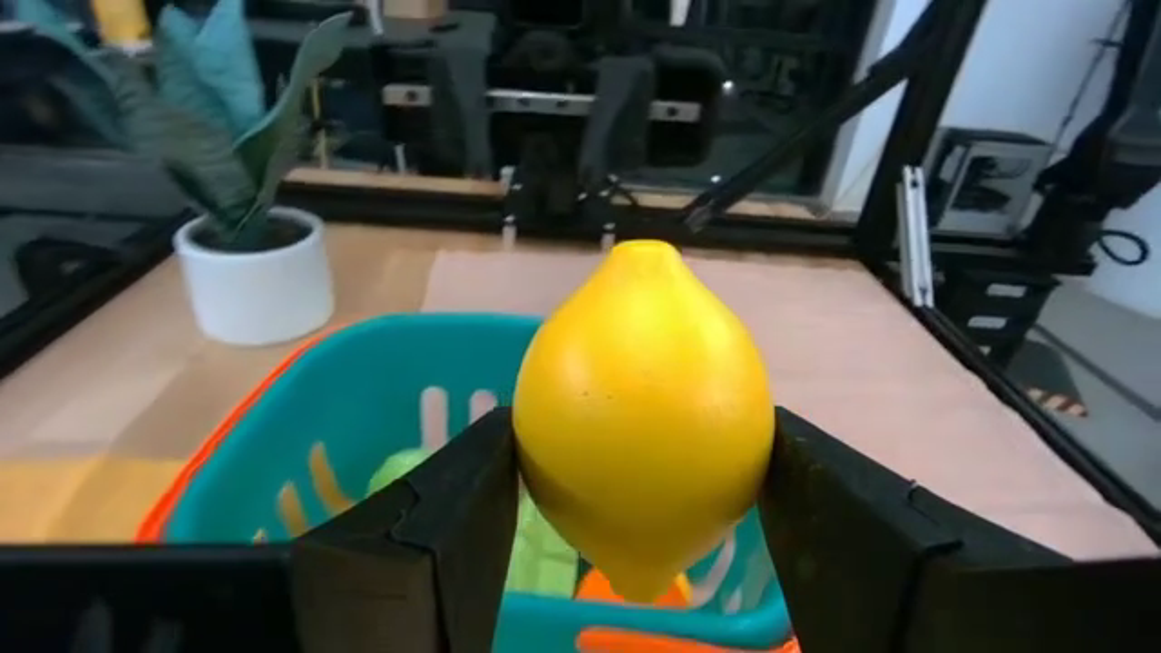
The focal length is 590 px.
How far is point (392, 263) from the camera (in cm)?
55.6
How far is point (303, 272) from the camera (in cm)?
43.1
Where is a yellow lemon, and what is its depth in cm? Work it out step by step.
Location: (643, 405)
Opposite edges: (548, 320), (740, 518)
Apparent size = √((740 − 548)² + (518 − 320)²) = 276 px
True size ≈ 4.5 cm
Distance = focal length × true size / apparent size = 590 × 4.5 / 276 = 9.6 cm
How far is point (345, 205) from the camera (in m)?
0.633
